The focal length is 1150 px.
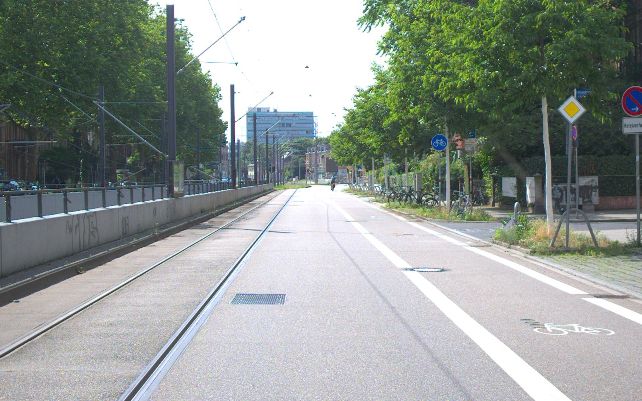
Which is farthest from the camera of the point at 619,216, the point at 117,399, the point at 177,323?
the point at 619,216

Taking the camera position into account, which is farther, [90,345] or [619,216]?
[619,216]

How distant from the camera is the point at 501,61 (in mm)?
25269

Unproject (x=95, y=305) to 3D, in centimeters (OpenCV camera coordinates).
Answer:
(-268, 130, 1376)

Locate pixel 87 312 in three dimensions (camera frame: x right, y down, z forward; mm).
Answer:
(-2644, 1322, 13067)

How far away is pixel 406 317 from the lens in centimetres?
1272

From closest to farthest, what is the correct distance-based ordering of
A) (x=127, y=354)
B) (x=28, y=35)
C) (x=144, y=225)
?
(x=127, y=354) → (x=144, y=225) → (x=28, y=35)

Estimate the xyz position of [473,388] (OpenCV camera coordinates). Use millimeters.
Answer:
(1144, 1406, 8460)

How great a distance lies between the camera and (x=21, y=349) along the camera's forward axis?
10451 millimetres

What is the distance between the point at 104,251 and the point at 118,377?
1325 centimetres

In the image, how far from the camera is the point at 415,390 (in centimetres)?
827

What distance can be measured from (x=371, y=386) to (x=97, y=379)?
205 centimetres

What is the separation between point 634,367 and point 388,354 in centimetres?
205

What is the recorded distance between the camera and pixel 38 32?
77.8 meters

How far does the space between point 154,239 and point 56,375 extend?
57.3 feet

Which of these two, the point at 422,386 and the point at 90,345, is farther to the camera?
the point at 90,345

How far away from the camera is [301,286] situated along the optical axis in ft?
52.4

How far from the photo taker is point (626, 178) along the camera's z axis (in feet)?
138

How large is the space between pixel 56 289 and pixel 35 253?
1.82 metres

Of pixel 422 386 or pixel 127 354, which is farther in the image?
pixel 127 354

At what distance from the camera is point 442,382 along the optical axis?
8.63 m

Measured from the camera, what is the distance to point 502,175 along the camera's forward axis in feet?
170

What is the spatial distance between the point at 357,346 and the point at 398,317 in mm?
2316
